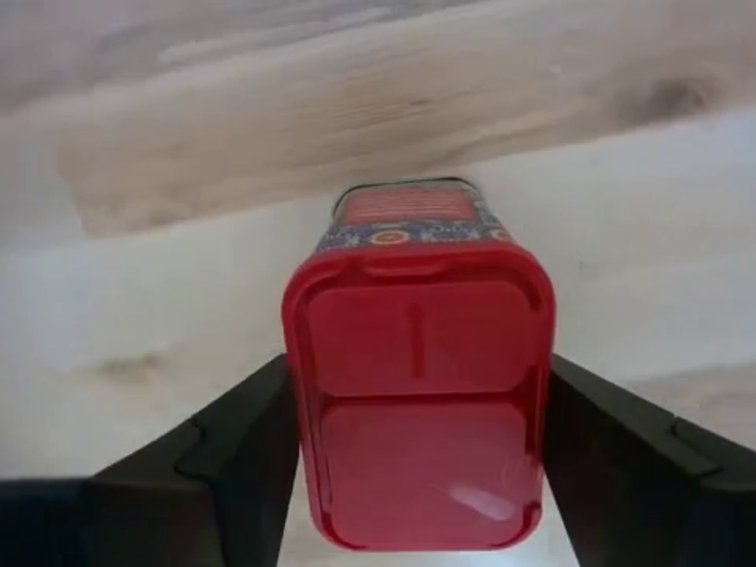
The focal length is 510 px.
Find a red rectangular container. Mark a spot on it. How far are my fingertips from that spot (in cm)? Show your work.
Where the fingertips would meet: at (422, 377), depth: about 11.0 cm
Red rectangular container: at (419, 307), depth: about 8.4 cm
Ahead = object depth - fingertip depth = 8.4 - 11.0 = -2.6 cm
Right of the fingertips: about -0.3 cm
Down from the fingertips: about -1.6 cm
Straight-line distance = sqrt(ahead^2 + right^2 + down^2) = sqrt((-2.6)^2 + (-0.3)^2 + (-1.6)^2) = 3.1 cm
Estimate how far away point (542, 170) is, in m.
0.16
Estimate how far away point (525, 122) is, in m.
0.15
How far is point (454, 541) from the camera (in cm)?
10.2
